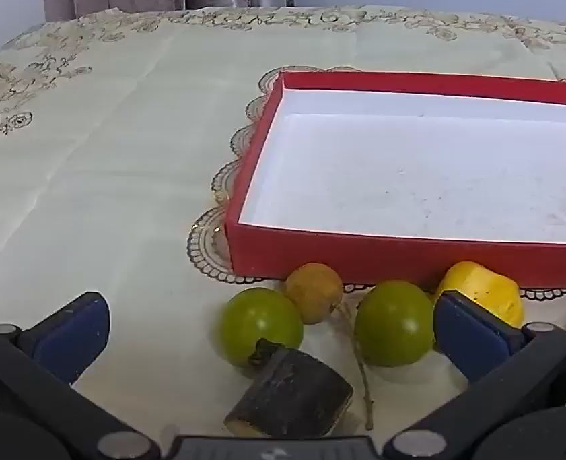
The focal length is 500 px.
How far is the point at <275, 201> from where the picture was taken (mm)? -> 298
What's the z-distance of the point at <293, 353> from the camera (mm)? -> 173
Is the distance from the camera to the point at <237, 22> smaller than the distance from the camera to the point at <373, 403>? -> No
